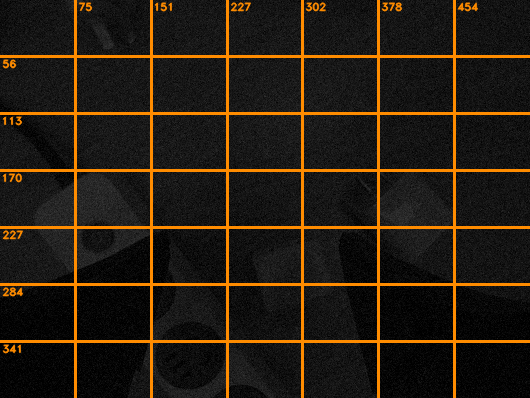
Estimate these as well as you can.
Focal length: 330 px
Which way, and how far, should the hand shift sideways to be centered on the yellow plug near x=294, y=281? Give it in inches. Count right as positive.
0.8
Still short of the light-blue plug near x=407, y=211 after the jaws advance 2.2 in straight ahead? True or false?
false
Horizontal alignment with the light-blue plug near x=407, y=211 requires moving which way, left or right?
right
